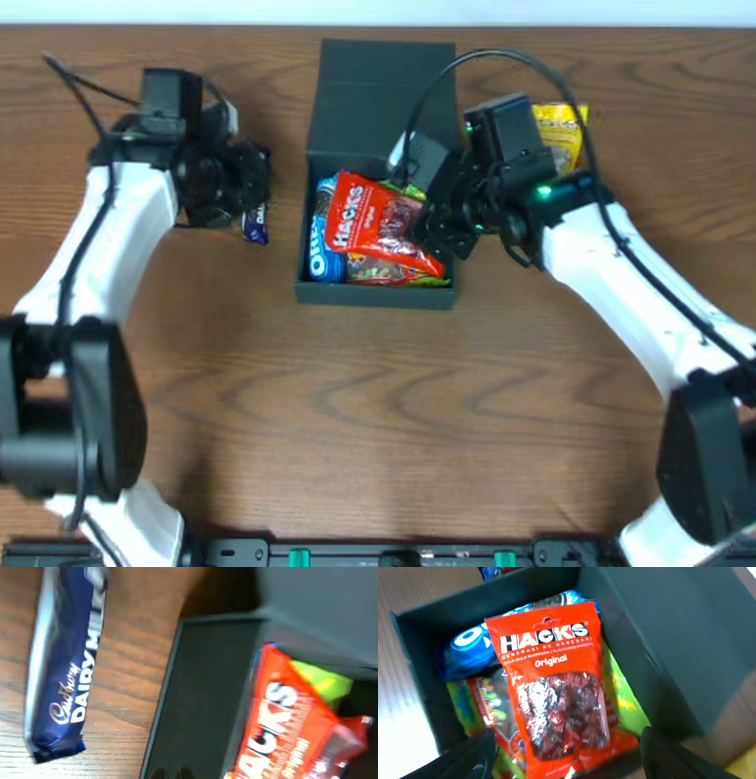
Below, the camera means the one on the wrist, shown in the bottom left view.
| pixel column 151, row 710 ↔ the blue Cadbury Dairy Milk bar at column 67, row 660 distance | 7.7 cm. |
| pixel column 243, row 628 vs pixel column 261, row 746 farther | Pixel column 261, row 746. |
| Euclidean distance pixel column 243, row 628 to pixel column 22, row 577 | 12.4 cm. |
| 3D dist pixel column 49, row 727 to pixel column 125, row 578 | 10.2 cm. |
